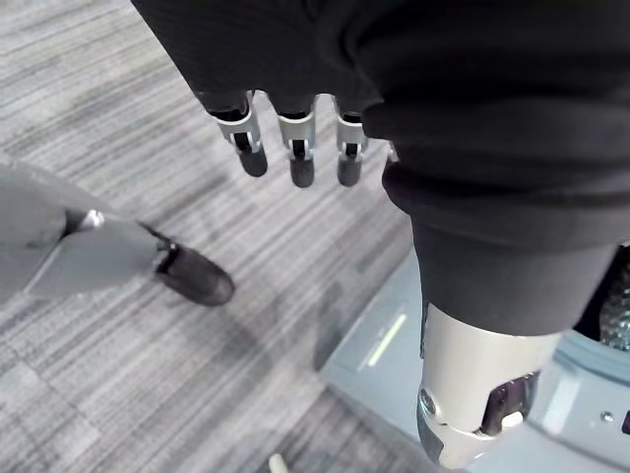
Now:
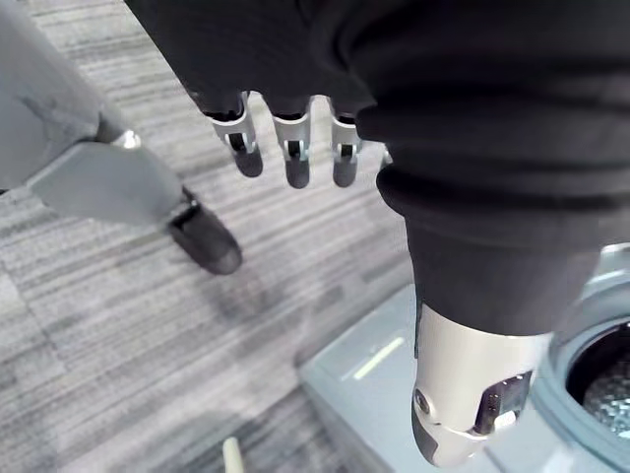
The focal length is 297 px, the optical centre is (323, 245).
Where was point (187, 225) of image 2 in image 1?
[172, 268]
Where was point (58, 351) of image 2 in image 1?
[89, 418]
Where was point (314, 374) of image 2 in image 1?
[334, 373]
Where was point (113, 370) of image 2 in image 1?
[145, 421]
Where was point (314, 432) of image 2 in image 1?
[353, 426]
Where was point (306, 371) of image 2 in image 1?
[327, 372]
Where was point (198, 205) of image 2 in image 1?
[177, 247]
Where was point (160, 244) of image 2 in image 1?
[155, 293]
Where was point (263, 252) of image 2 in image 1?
[253, 272]
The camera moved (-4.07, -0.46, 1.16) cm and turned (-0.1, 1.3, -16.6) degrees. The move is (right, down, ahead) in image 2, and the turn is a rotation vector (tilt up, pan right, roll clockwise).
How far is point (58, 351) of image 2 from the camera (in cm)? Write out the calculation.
In image 1: (89, 418)
Lens distortion: small
With the camera's turn undone = (89, 418) rotated by (0.1, -1.3, 16.6) degrees = (37, 344)
Disparity in x = 37 − 58 = -21 px
Pixels from centre = 37 − 323 = -286 px
Depth = (focal length × move right − pixels from centre × move ahead) / disparity = (297 × (-4.07) − (-286) × 1.16) / (-21) = (-1208.79 − (-331.76)) / (-21) = -877.03 / (-21) = 41.8 cm
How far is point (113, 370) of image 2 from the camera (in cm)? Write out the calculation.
In image 1: (145, 421)
Lens distortion: small
With the camera's turn undone = (145, 421) rotated by (0.1, -1.3, 16.6) degrees = (92, 363)
Disparity in x = 92 − 113 = -21 px
Pixels from centre = 92 − 323 = -231 px
Depth = (focal length × move right − pixels from centre × move ahead) / disparity = (297 × (-4.07) − (-231) × 1.16) / (-21) = (-1208.79 − (-267.96)) / (-21) = -940.83 / (-21) = 44.8 cm
